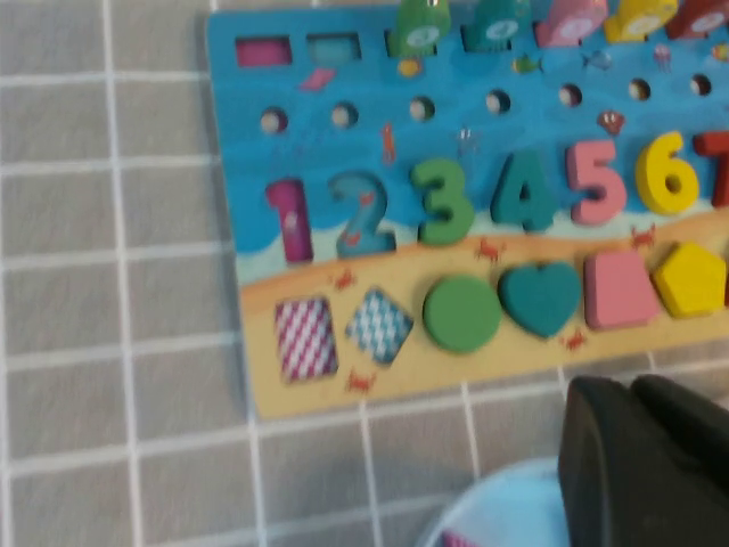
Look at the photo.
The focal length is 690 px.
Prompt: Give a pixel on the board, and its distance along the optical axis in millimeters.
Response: (330, 148), 316mm

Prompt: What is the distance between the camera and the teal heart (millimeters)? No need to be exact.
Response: 313mm

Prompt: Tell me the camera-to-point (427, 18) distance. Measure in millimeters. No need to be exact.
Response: 306mm

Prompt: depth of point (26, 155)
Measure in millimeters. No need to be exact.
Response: 296mm

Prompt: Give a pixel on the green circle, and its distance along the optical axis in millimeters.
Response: (460, 313), 305mm

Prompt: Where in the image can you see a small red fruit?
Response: No small red fruit in this image

